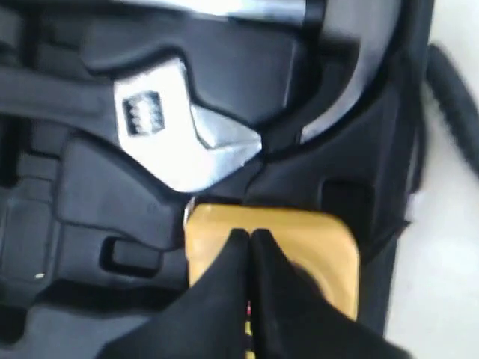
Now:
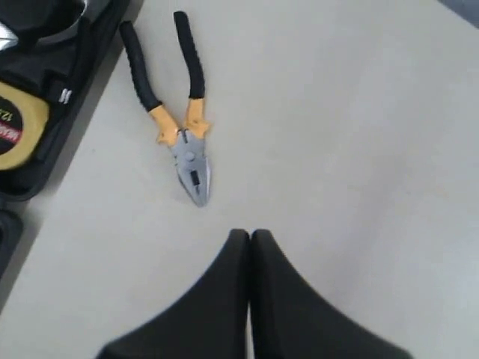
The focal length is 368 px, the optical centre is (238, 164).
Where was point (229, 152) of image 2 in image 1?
out of view
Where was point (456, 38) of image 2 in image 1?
out of view
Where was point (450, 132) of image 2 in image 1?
out of view
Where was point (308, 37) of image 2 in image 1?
out of view
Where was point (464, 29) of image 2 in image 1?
out of view
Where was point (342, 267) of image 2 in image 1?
out of view
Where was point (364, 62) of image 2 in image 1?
out of view
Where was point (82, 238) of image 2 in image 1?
out of view
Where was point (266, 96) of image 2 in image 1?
out of view
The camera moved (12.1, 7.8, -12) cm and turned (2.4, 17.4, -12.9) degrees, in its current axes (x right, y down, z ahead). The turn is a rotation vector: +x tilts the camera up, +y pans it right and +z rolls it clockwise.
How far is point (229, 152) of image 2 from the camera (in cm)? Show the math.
In image 1: out of view, so can't triangulate
Depth by eye: about 31.4 cm
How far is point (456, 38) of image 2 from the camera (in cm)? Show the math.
In image 1: out of view, so can't triangulate
Depth by eye: about 37.1 cm
